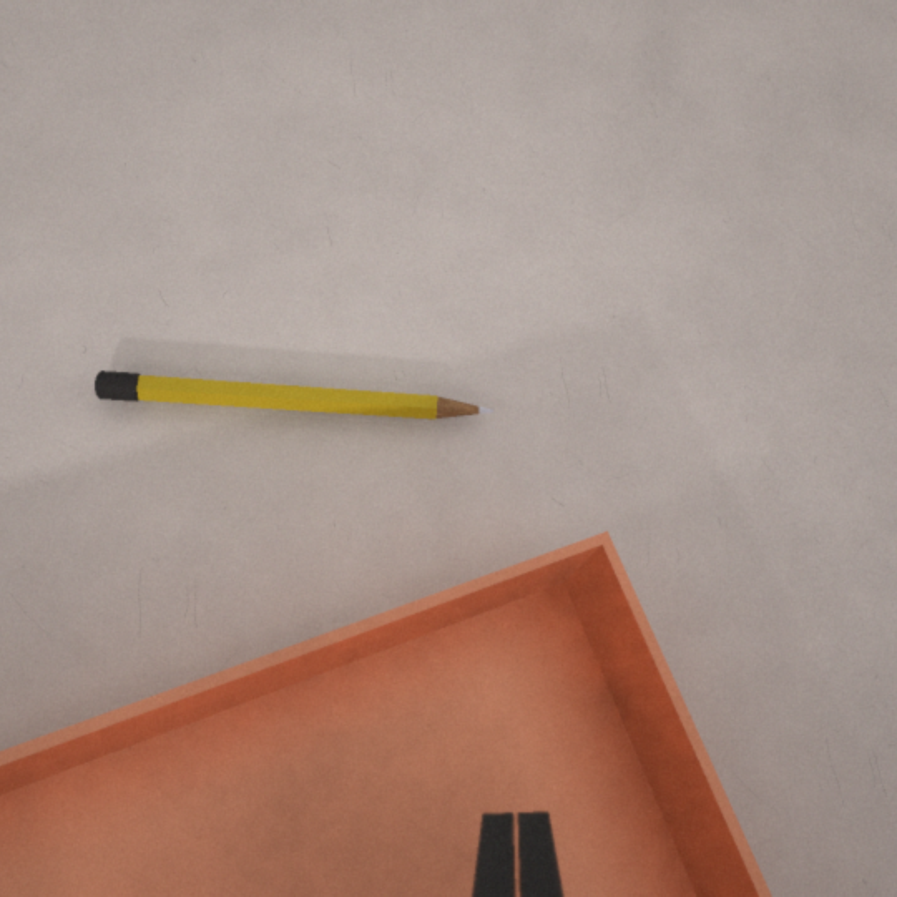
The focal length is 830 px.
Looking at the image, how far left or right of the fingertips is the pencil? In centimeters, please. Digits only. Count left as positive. +8.7
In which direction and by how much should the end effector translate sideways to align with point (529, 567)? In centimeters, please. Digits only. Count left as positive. -0.6
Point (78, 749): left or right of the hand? left
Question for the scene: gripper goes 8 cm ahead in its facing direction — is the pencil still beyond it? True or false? true
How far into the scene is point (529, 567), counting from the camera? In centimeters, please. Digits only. 25.6
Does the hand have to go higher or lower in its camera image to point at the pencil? up
